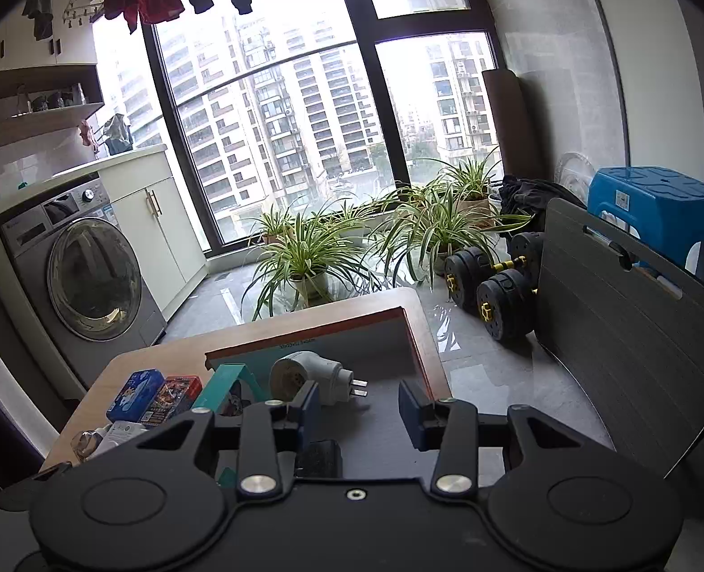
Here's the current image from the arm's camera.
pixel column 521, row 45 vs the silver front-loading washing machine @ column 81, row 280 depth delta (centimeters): 19.1
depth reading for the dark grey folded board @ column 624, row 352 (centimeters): 44.0
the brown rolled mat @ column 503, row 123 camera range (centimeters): 130.6
